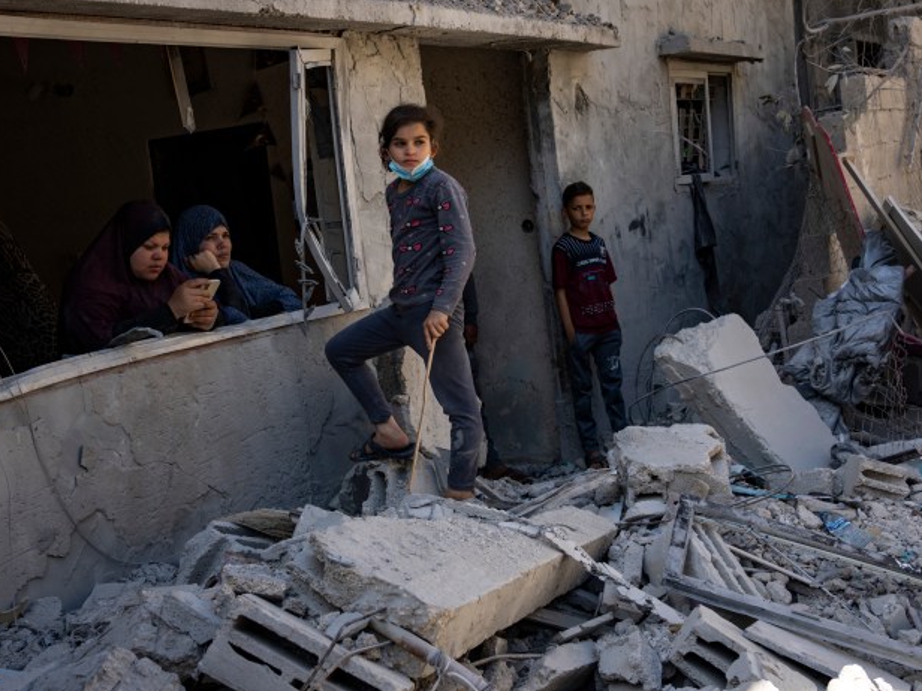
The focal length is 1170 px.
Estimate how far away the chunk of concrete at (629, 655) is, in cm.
343.7
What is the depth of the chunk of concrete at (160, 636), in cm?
316.0
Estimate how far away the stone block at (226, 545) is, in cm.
397.1
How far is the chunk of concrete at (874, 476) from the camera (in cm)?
509.4
